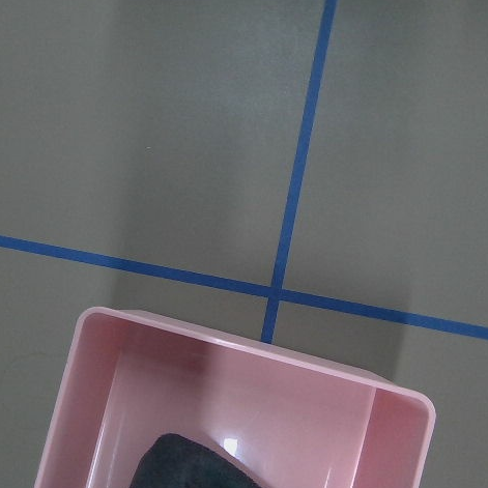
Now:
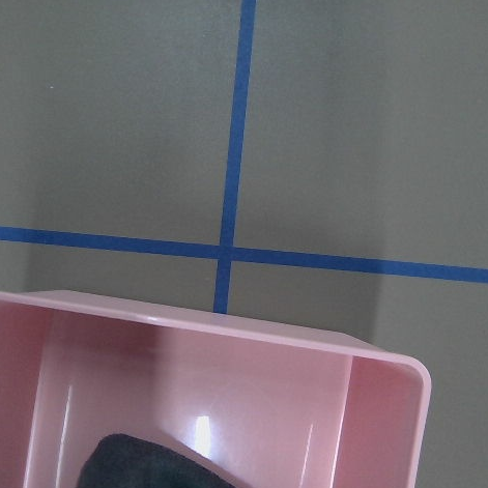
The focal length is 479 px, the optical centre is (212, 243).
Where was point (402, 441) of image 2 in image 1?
[409, 462]
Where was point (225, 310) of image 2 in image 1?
[270, 340]
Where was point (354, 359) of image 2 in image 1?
[376, 391]
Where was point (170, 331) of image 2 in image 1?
[224, 350]
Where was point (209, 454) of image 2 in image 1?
[246, 461]
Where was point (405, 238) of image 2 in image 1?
[428, 296]
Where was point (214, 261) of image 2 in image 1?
[265, 299]
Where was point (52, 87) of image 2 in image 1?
[148, 148]
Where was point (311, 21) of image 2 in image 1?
[362, 111]
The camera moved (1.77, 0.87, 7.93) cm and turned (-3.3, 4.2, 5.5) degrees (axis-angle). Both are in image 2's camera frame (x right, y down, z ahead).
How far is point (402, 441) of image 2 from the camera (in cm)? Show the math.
Match in image 1: (409, 462)
Lens distortion: small
With the camera's turn undone = (409, 462) rotated by (3.3, -4.2, -5.5) degrees = (383, 407)
Parallax in y = 407 − 441 = -34 px
Pixels from centre = 407 − 243 = 164 px
Depth = (focal length × move down − pixels from centre × move ahead) ÷ parallax = (479 × 0.87 − 164 × 7.93) ÷ (-34) = (416.73 − 1300.52) ÷ (-34) = -883.79 ÷ (-34) = 26.0 cm
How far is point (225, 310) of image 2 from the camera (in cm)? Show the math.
Match in image 1: (270, 340)
Lens distortion: small
With the camera's turn undone = (270, 340) rotated by (3.3, -4.2, -5.5) degrees = (242, 307)
Parallax in x = 242 − 225 = 17 px
Pixels from centre = 242 − 212 = 30 px
Depth = (focal length × move right − pixels from centre × move ahead) ÷ parallax = (479 × 1.77 − 30 × 7.93) ÷ 17 = (847.83 − 237.9) ÷ 17 = 609.93 ÷ 17 = 35.9 cm
